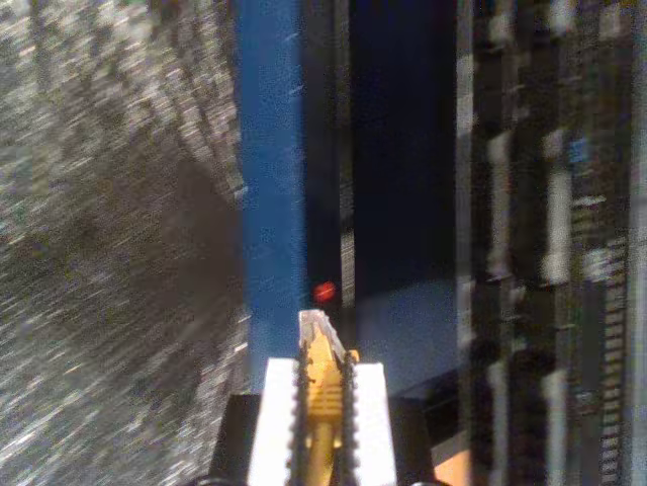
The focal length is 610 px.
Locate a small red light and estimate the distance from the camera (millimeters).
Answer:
[324, 292], 397 millimeters

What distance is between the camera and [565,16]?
10.61 inches

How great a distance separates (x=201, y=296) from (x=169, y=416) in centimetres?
6.4

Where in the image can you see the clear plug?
[318,326]

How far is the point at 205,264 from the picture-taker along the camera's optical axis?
0.329m

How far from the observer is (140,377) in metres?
0.309

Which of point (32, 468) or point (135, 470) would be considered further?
point (135, 470)

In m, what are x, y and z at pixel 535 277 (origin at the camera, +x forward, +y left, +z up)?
(0.289, -0.095, -0.017)

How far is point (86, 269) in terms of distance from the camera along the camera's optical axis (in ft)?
0.933

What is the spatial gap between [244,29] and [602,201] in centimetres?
20.0

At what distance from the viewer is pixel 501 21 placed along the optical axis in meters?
0.289

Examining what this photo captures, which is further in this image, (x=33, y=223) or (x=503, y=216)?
(x=503, y=216)

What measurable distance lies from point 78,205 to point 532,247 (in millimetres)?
208

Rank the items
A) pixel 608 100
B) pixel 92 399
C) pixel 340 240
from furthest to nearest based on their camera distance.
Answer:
pixel 340 240
pixel 92 399
pixel 608 100

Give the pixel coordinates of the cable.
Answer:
[322, 390]

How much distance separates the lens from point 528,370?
297mm

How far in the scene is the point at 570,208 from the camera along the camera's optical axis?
0.274 m

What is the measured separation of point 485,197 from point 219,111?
144 mm

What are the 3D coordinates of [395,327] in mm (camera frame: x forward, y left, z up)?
(450, -47, -63)

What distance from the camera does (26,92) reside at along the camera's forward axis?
258 millimetres
